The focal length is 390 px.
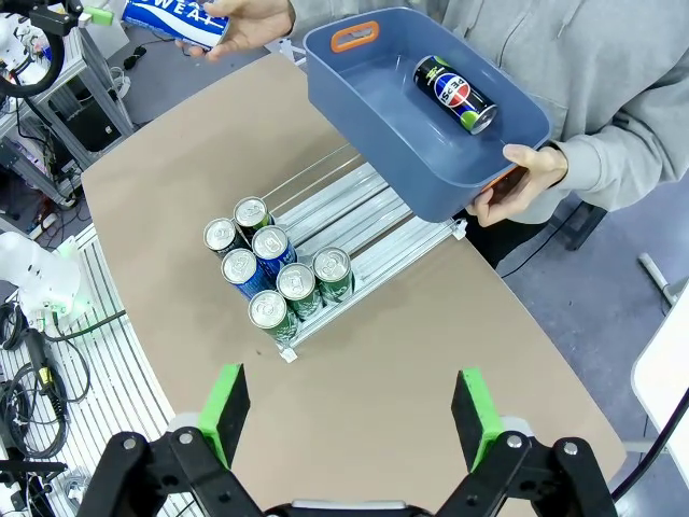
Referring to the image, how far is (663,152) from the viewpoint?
0.390 metres

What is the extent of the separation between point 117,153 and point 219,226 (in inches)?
18.69

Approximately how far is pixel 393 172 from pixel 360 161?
32.9 centimetres

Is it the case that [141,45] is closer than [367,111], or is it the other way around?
[367,111]

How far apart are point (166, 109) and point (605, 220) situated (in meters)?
2.457

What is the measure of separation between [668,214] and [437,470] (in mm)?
2083

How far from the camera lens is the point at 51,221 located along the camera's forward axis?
1.748m

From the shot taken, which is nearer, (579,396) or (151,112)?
(579,396)

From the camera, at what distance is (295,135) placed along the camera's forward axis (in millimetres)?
771

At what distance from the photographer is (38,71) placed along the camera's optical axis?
1.120m

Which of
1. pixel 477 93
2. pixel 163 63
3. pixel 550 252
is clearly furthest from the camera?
pixel 163 63

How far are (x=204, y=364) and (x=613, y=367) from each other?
5.461 ft

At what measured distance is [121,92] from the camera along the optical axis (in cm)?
199.8

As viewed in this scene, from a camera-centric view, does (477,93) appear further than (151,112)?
No

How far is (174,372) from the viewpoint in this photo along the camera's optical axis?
0.617 metres

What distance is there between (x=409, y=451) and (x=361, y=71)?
1.885ft

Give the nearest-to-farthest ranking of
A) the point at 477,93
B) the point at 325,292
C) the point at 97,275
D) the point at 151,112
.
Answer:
the point at 477,93
the point at 325,292
the point at 97,275
the point at 151,112

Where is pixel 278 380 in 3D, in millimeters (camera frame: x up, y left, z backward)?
(-182, 106, -604)

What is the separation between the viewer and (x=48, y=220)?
1.750m

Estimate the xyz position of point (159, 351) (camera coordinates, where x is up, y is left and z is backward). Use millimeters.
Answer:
(-149, 329, -630)

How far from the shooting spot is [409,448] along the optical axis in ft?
1.820

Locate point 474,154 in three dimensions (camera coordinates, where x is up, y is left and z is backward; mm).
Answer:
(148, -169, -470)

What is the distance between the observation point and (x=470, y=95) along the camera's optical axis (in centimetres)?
43.8
